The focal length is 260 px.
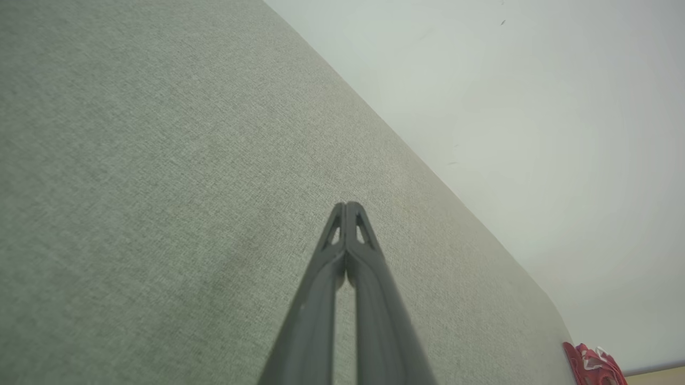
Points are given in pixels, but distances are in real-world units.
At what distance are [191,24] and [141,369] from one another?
0.265m

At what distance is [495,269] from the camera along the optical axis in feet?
1.302

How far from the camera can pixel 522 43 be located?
19.03 inches

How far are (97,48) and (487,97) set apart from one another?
2.063 feet

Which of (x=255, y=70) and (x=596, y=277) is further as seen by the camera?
(x=596, y=277)

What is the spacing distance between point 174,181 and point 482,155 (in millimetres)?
656

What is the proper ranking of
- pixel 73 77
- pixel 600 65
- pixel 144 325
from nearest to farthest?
1. pixel 144 325
2. pixel 73 77
3. pixel 600 65

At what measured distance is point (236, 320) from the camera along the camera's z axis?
0.136 m

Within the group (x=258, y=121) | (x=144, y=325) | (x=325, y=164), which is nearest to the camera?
(x=144, y=325)

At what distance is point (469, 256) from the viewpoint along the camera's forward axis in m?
0.345

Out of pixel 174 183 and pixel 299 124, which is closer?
pixel 174 183

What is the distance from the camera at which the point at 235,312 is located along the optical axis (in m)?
0.137

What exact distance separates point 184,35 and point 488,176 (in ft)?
2.212

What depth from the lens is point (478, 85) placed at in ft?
1.772

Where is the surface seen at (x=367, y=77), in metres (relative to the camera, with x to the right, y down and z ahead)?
(0.054, -0.280, 0.571)

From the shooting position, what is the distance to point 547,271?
794 millimetres

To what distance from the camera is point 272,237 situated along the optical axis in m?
0.169

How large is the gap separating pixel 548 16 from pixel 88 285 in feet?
2.333

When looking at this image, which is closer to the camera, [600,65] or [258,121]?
[258,121]

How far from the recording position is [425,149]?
2.107 ft

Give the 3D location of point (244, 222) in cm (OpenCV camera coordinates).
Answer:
(-6.2, 1.2, 16.1)

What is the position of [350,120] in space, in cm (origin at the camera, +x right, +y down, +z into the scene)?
(1.0, -10.5, 32.5)

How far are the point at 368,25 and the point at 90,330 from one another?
60.5 cm
